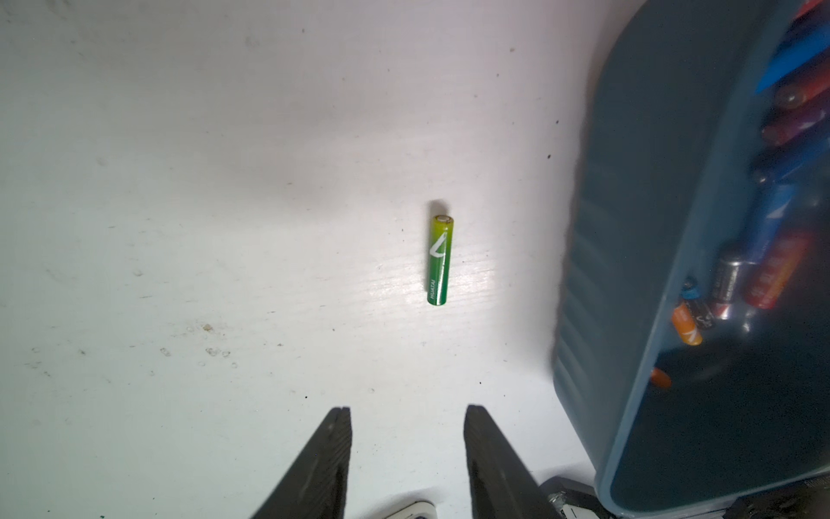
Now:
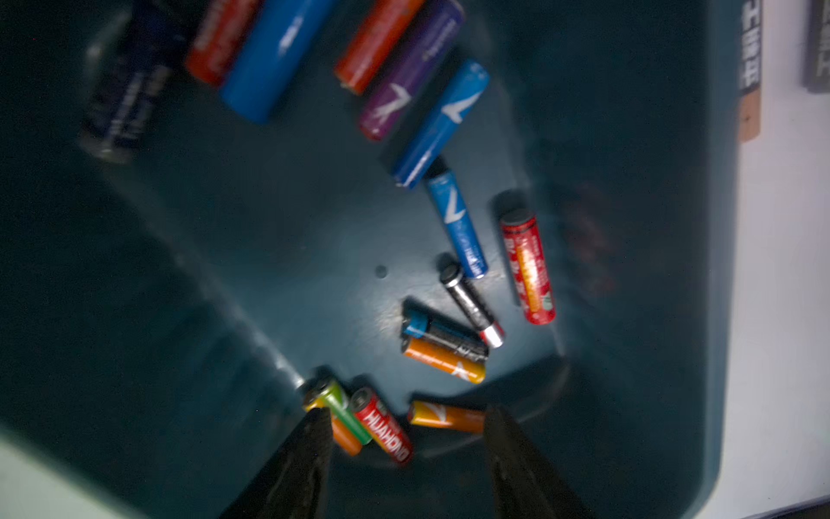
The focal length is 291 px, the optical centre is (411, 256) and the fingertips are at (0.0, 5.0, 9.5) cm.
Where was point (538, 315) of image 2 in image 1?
[764, 299]
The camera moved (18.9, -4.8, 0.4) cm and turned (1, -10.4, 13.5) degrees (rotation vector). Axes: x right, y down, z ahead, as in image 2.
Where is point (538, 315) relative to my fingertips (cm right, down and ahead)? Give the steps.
Match in image 1: (764, 299)
Lens distortion: small
With the camera's turn undone = (764, 299) rotated by (-1, 10.4, -13.5) degrees = (935, 201)
Parallax in x = 935 - 538 = 397 px
Pixels from centre = 935 - 411 = 524 px
Depth = (focal length * move right - pixels from centre * move ahead) / parallax = (291 * 18.9 - 524 * 0.4) / 397 = (5499.9 - 209.6) / 397 = 5290.3 / 397 = 13.3 cm
Right of the camera: about 5.8 cm
Down from the camera: about 2.5 cm
Offset = (right, down, depth) - fingertips = (5.8, 2.5, 13.3) - (0.0, 5.0, 9.5) = (5.8, -2.5, 3.8) cm
Between the fingers? no
